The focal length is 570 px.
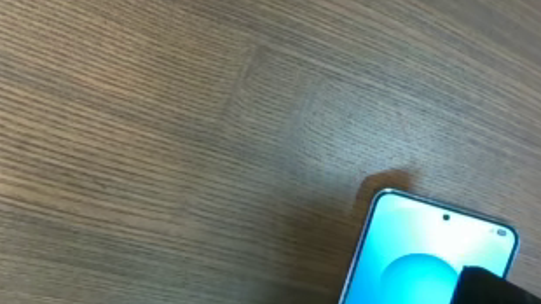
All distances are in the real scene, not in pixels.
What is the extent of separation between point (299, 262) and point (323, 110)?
0.08 m

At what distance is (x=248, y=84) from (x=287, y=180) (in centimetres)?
5.3

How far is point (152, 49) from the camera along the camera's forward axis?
227 millimetres

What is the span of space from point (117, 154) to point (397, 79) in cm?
14.2

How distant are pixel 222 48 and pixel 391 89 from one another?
0.09 meters

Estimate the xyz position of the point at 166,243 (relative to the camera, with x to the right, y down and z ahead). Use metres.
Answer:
(-0.048, 0.041, 0.258)

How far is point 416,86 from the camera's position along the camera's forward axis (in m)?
0.29

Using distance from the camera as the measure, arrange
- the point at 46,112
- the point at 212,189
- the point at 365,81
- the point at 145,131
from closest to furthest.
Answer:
the point at 46,112 < the point at 145,131 < the point at 212,189 < the point at 365,81

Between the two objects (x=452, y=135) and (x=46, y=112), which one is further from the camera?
(x=452, y=135)

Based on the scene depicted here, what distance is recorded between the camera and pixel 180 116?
242 mm

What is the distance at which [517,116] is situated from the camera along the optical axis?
333mm

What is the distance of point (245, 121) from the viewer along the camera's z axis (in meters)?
0.26

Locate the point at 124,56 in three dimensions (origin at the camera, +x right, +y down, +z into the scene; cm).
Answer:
(-5.9, -3.8, 22.2)

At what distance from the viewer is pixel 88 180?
231mm

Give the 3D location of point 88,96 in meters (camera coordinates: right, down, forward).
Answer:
(-0.074, -0.022, 0.220)

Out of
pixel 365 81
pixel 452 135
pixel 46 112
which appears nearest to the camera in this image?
pixel 46 112

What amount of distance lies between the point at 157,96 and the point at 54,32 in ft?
0.17

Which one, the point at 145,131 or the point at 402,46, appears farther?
the point at 402,46

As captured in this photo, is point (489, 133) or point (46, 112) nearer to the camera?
point (46, 112)

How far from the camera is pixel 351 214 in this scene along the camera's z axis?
301 mm

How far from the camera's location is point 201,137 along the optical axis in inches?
9.81

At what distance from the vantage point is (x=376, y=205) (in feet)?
0.99
